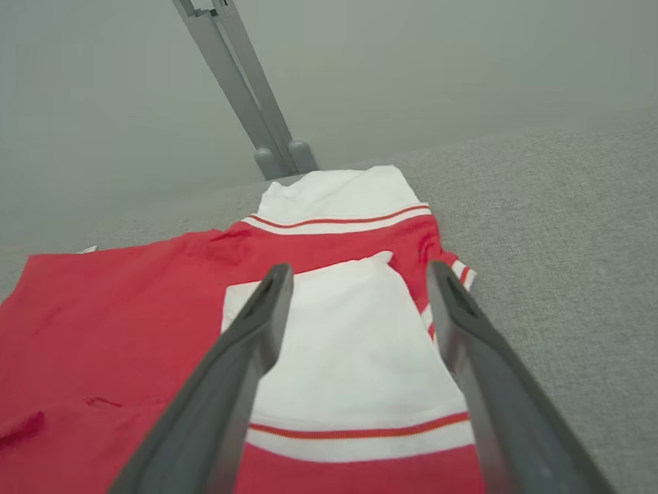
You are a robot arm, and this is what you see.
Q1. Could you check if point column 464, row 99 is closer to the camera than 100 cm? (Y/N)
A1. Y.

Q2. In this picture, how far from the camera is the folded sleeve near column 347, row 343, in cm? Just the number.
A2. 18.9

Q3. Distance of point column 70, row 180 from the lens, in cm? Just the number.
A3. 74.3

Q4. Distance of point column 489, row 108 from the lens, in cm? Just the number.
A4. 56.0

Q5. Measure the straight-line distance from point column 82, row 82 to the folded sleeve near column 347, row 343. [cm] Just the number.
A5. 65.7

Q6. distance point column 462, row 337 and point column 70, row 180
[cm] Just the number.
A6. 90.2

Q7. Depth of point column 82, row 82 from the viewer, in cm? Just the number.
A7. 57.2

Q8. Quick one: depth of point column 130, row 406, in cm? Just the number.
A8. 22.2

